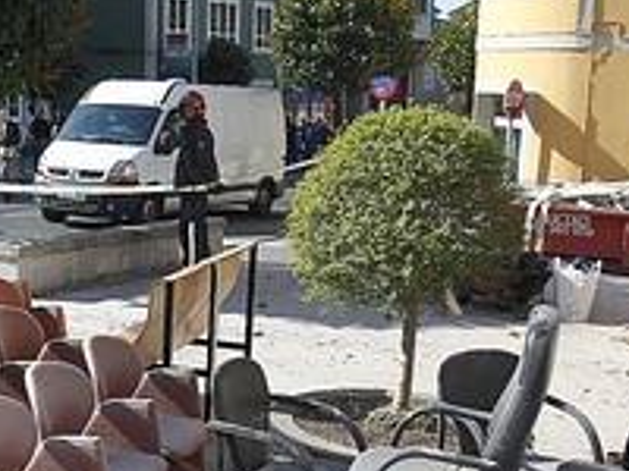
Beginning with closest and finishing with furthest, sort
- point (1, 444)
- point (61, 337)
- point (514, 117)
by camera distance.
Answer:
point (1, 444) → point (61, 337) → point (514, 117)

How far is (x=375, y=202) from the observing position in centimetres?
717

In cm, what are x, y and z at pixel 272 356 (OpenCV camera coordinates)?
(-40, 106, 976)

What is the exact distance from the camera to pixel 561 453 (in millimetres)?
7583

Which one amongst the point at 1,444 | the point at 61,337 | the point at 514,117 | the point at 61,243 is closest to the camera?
the point at 1,444

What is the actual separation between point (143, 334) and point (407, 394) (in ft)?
6.01

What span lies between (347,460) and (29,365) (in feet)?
7.39

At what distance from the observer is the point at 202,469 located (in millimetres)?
5928

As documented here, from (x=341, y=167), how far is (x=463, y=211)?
80 cm

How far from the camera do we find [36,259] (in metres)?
11.4

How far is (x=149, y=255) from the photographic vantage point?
13.7 meters

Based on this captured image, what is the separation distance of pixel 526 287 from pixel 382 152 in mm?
5450

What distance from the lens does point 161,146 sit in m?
16.9

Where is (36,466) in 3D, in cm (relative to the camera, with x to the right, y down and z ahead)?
(-121, 102, 468)

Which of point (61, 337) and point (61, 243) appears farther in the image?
point (61, 243)

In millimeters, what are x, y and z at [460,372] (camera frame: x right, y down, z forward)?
(759, 747, 6312)

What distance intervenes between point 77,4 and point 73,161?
24.6 feet

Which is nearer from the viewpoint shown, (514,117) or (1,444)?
(1,444)

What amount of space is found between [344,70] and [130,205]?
56.3 feet

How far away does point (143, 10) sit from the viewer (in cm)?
3394

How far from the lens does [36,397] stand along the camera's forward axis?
517 cm

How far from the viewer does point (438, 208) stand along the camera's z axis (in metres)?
7.17
